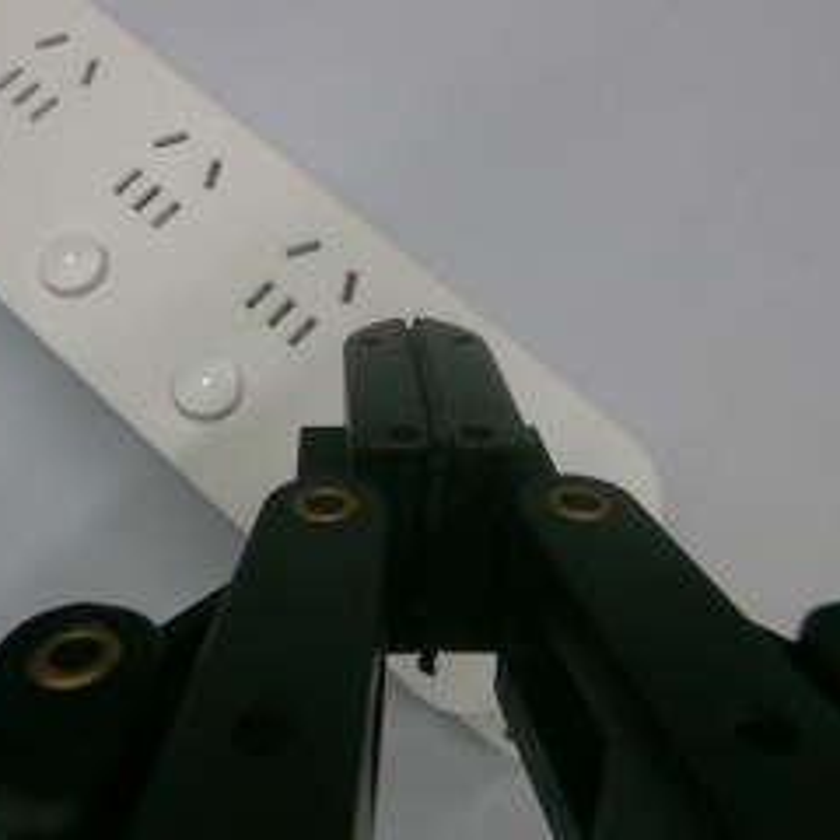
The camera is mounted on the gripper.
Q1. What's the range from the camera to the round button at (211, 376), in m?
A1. 0.161 metres

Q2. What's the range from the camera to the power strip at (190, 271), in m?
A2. 0.169 metres

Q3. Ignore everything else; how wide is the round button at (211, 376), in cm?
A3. 1.4 centimetres

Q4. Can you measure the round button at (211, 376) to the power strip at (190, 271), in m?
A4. 0.026 metres

